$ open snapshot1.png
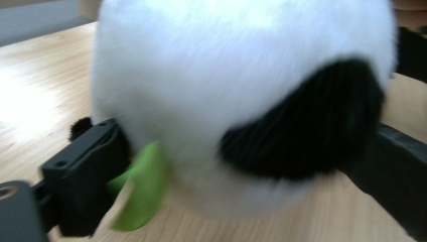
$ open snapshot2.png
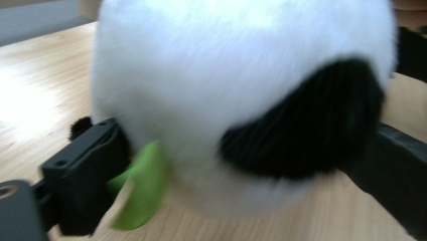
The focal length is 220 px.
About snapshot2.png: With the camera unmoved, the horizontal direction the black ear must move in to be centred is left.
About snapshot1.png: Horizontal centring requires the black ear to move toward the left.
